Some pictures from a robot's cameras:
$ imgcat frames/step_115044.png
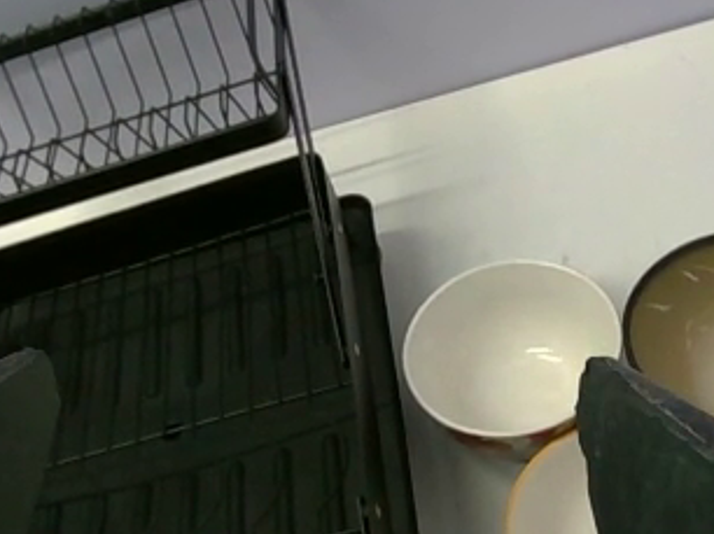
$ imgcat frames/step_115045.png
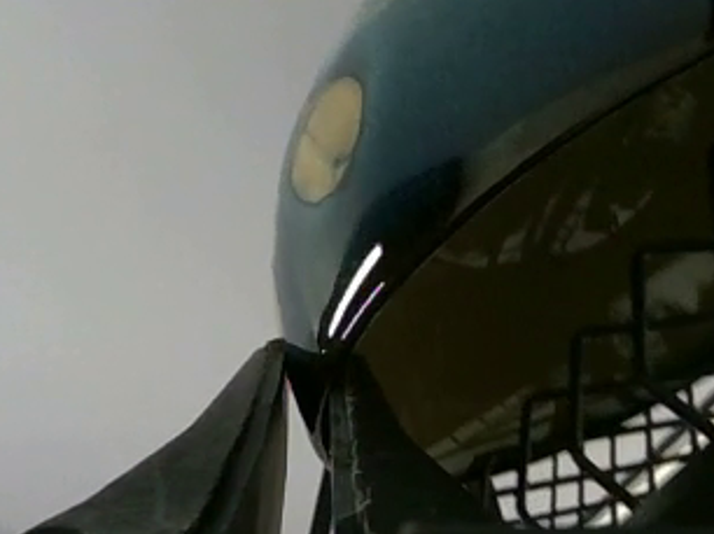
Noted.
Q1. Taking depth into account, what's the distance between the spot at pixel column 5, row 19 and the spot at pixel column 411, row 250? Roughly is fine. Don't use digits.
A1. Two hundred eighty-six millimetres

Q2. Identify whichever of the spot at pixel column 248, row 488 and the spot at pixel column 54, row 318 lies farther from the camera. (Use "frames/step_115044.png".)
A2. The spot at pixel column 54, row 318

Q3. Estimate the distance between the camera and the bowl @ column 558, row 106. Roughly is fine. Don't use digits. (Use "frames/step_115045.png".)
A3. One hundred nine millimetres

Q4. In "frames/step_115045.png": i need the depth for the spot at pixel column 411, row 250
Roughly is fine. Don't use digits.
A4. One hundred fifteen millimetres

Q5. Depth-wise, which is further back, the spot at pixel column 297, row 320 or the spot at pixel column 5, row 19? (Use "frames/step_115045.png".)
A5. The spot at pixel column 5, row 19

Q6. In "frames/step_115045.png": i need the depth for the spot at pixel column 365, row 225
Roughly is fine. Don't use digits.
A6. One hundred sixteen millimetres

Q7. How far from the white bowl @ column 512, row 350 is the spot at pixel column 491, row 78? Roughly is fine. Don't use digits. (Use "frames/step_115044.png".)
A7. Two hundred eighty-six millimetres

